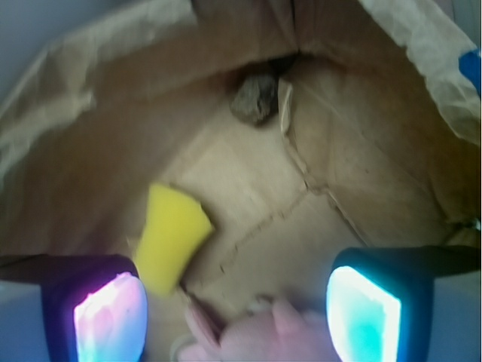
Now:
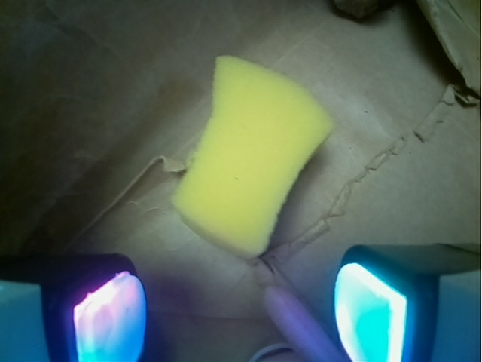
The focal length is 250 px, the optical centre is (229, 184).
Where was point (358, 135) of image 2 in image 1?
[244, 214]
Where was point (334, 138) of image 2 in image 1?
[230, 215]
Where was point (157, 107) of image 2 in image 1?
[124, 195]
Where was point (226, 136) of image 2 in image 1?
[151, 239]
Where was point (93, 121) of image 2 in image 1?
[85, 211]
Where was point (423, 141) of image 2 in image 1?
[284, 218]
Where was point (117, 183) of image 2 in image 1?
[103, 242]
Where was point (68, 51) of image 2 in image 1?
[67, 187]
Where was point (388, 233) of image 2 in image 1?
[256, 275]
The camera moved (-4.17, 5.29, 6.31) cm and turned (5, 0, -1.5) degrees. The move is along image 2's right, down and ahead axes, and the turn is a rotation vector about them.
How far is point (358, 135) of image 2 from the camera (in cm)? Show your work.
In image 1: (244, 214)
Lens distortion: small
Without the rotation = (244, 214) rotated by (-5, 0, 1.5) degrees = (243, 237)
Parallax in x = 243 - 358 = -115 px
Pixels from centre = 243 - 229 = 14 px
Depth = (focal length * move right - pixels from centre * move ahead) / parallax = (250 * (-4.17) - 14 * 6.31) / (-115) = (-1042.5 - 88.34) / (-115) = -1130.84 / (-115) = 9.8 cm
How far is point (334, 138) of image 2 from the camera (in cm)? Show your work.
In image 1: (230, 215)
Lens distortion: small
Without the rotation = (230, 215) rotated by (-5, 0, 1.5) degrees = (229, 237)
Parallax in x = 229 - 334 = -105 px
Pixels from centre = 229 - 229 = 0 px
Depth = (focal length * move right - pixels from centre * move ahead) / parallax = (250 * (-4.17) - 0 * 6.31) / (-105) = (-1042.5 - 0) / (-105) = -1042.5 / (-105) = 9.9 cm
